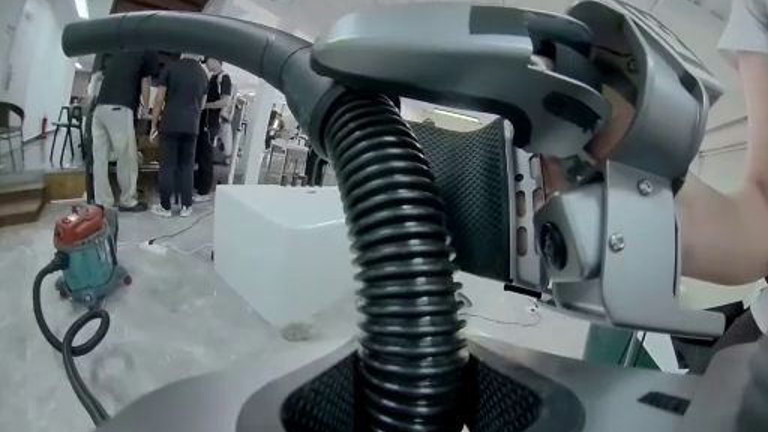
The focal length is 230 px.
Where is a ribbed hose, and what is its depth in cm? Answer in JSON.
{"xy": [413, 356], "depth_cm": 5.4}
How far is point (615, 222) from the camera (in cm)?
7.6
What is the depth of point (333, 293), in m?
1.312
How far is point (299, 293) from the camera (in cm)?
105.2
